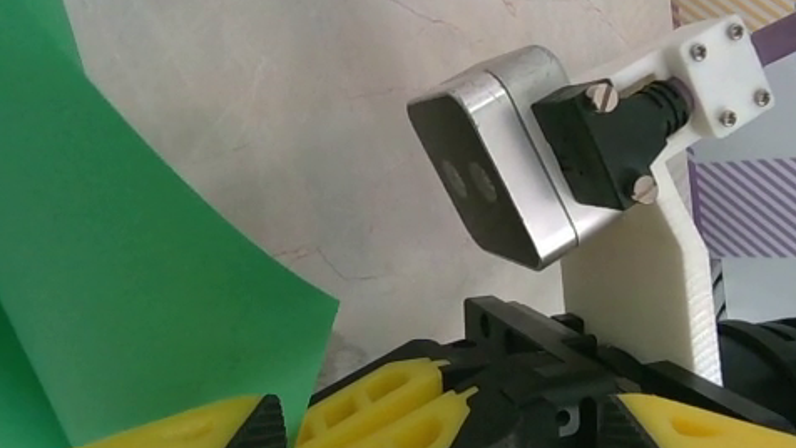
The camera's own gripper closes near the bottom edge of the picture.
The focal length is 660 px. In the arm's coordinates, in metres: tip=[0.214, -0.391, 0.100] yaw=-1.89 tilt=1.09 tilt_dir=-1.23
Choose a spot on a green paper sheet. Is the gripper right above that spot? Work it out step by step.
Green paper sheet: pixel (19, 361)
Spot straight below the gripper: (113, 375)
Gap right in the picture ≈ -0.019 m
Gap up in the picture ≈ 0.005 m
Picture right, in the arm's axes = (cos(yaw), sin(yaw)) = (cos(-1.89), sin(-1.89)) = (-0.314, -0.949)
Picture up, in the arm's axes = (-sin(yaw), cos(yaw)) = (0.949, -0.314)
Move = gap right × picture right + gap up × picture up = -0.019 × (-0.314, -0.949) + 0.005 × (0.949, -0.314) = (0.011, 0.016) m
Target = tip + move = (0.214, -0.391) + (0.011, 0.016) = (0.225, -0.375) m
Distance to move = √(0.011² + 0.016²) = 0.019 m
Lined up (within 0.02 m)? 0.019 < 0.02, so yes
